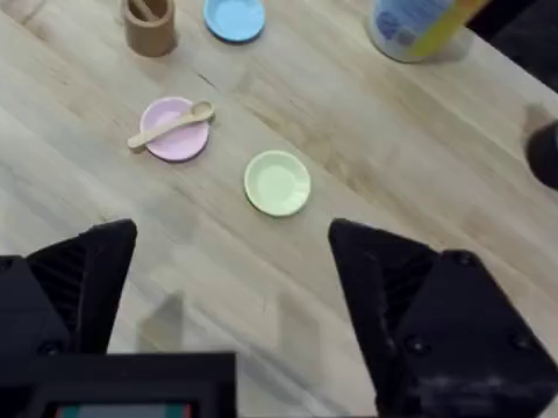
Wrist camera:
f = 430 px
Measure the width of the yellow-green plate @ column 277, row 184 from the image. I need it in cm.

Looks like 8.1 centimeters.

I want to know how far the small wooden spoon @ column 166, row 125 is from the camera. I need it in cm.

Looks like 48.6 centimeters.

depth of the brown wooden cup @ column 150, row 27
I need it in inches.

Around 18.5 inches.

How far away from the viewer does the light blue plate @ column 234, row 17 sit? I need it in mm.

That's 547 millimeters.

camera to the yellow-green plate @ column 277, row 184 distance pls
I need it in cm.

It's 50.1 centimeters away.

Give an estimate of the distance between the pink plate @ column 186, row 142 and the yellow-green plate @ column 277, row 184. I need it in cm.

My estimate is 11.7 centimeters.

